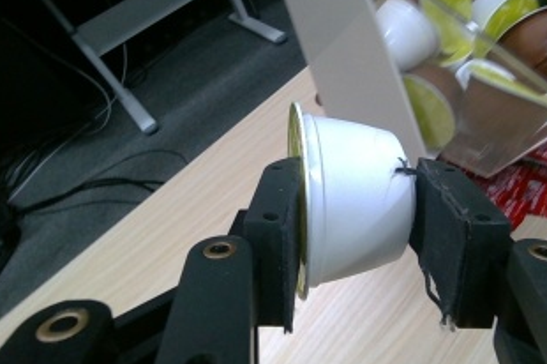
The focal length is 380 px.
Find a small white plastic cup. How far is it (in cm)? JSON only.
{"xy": [404, 25], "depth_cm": 19.3}
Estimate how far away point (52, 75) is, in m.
1.471
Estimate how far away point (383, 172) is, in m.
0.098
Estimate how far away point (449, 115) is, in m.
0.217
